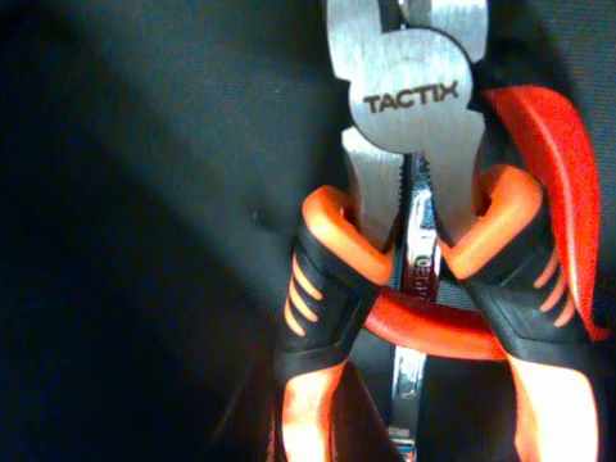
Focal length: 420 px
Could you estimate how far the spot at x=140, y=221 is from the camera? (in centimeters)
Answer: 12.0
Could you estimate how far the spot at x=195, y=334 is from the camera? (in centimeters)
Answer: 13.3
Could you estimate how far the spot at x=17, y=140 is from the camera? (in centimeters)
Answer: 11.3
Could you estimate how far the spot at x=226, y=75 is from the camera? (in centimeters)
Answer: 10.3
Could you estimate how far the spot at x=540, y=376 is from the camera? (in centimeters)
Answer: 8.6
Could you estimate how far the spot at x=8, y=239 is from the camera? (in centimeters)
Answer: 11.1
